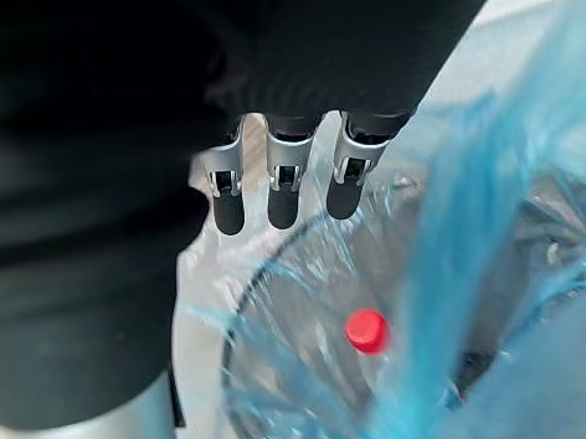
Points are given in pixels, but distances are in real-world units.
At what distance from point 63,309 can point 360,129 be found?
8.9cm

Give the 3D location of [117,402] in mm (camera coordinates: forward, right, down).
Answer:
(63, -31, 33)

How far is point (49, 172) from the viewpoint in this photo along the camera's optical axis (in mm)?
46

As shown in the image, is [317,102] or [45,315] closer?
[45,315]

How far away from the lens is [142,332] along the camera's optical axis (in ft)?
0.204

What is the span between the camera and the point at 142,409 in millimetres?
66

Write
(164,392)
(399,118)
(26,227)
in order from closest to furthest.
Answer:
1. (26,227)
2. (164,392)
3. (399,118)

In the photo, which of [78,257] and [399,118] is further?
[399,118]

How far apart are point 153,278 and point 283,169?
0.102 metres

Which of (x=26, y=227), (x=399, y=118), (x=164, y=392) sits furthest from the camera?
(x=399, y=118)

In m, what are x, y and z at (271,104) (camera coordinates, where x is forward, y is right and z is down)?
(0.073, -0.004, -0.022)

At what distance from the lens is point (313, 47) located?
0.206 ft

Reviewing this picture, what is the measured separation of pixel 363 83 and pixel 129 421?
0.076 m

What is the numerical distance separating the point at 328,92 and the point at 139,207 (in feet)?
0.134

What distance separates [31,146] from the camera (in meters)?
0.044

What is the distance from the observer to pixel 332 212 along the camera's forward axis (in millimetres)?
171

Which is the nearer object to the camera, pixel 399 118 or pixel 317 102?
pixel 317 102

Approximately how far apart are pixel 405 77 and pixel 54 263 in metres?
0.069

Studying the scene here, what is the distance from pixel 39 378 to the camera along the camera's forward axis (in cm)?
5.7

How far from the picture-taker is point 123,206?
54 mm

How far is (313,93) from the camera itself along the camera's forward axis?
0.238 ft

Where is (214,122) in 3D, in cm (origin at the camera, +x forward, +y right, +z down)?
(6.0, -1.3, -1.5)
